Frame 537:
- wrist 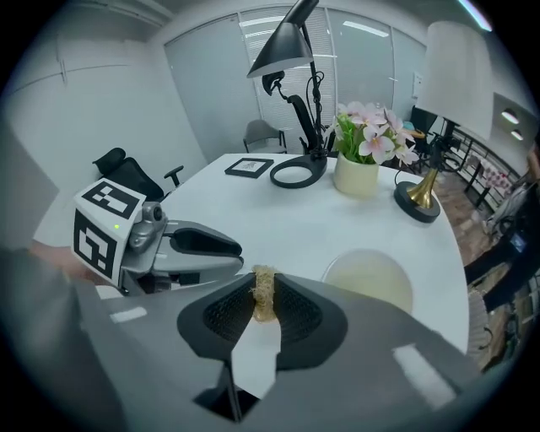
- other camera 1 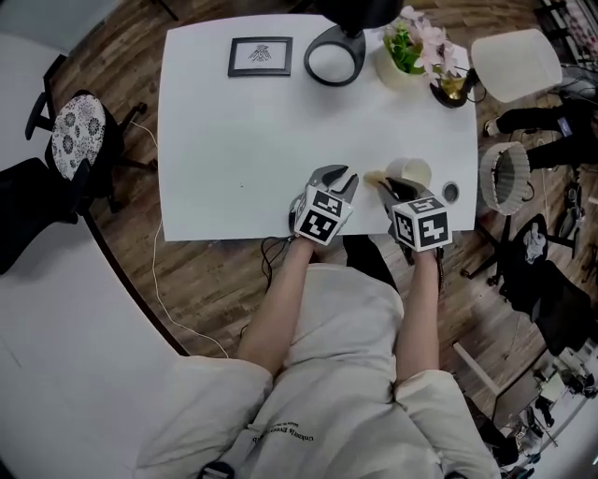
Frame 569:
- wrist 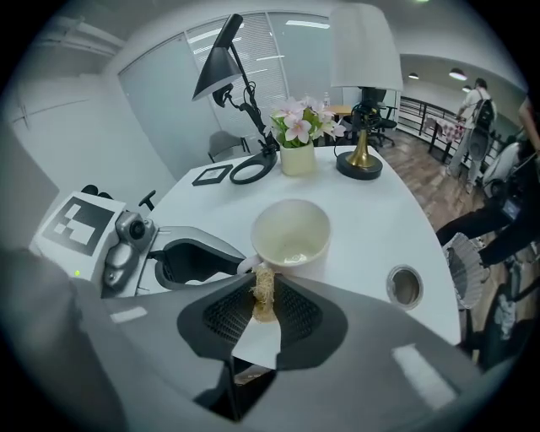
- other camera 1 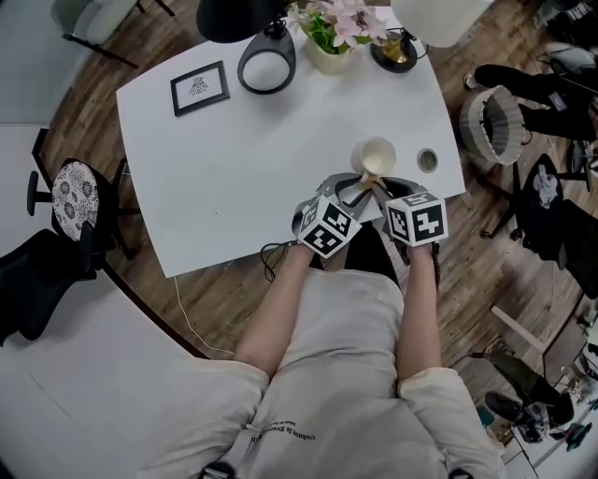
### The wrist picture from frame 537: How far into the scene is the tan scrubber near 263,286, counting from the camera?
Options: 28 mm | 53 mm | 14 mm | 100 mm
100 mm

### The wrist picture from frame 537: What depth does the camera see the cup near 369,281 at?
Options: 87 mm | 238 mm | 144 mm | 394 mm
144 mm

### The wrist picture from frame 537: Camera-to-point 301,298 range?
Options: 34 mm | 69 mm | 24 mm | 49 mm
69 mm

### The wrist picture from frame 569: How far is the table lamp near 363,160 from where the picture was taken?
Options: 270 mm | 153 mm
270 mm

